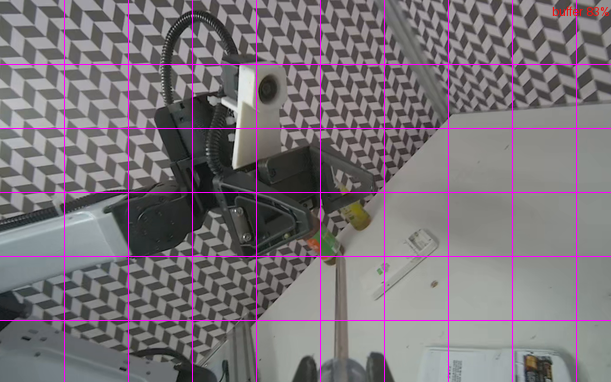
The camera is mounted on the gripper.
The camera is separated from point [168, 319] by 71.6 centimeters.
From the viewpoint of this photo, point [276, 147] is 28.1 centimeters away.
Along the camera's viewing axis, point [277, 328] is 61.1 centimeters out.
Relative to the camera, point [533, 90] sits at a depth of 52.4 centimeters.
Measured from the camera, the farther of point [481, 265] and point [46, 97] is point [46, 97].
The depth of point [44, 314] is 64.7 centimeters.
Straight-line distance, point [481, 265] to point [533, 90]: 35.8 centimeters.
